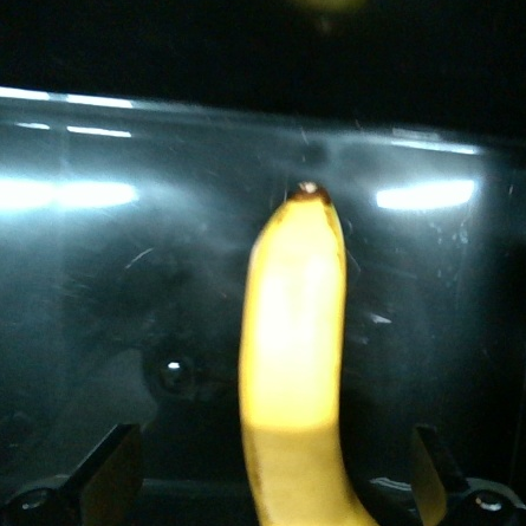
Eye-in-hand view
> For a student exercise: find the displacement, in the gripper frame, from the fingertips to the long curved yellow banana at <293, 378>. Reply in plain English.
The hand-frame displacement from the fingertips to the long curved yellow banana at <293, 378> is 7 mm right, 30 mm up and 9 mm back.
